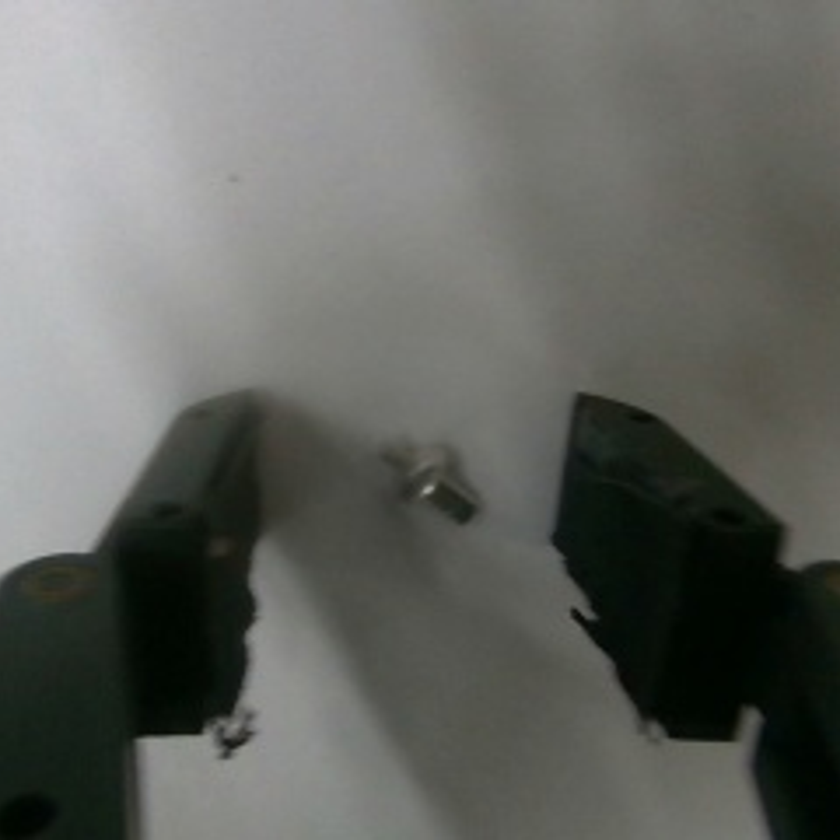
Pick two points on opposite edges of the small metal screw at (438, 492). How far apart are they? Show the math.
Real size: about 1.2 cm
Edges: (411, 445), (453, 518)
Apparent size = sqrt((453 - 411)^2 + (518 - 445)^2) = 84 px
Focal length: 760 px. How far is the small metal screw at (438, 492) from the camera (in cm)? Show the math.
Distance from the camera = focal length * real size / apparent size = 760 * 1.2 / 84 = 10.9 cm
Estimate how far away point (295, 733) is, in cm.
12.0
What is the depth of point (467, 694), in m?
0.118
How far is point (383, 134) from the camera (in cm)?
9.9
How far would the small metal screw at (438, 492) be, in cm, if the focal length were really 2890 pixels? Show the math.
Distance from the camera = focal length * real size / apparent size = 2890 * 1.2 / 84 = 41.3 cm
